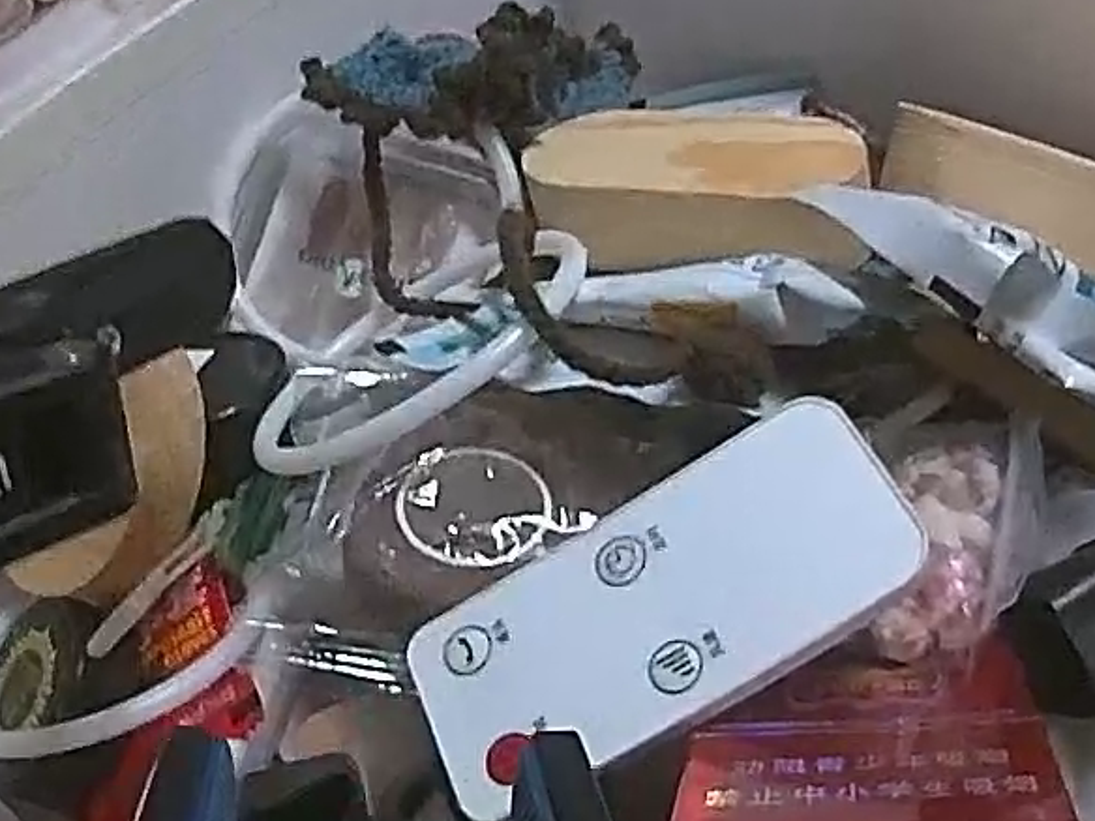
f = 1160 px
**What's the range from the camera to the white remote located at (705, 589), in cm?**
17.4 centimetres

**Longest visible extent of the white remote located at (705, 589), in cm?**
8.4 centimetres

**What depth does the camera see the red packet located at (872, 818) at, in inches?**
5.3 inches

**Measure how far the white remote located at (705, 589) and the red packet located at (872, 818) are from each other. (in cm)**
5.0 centimetres

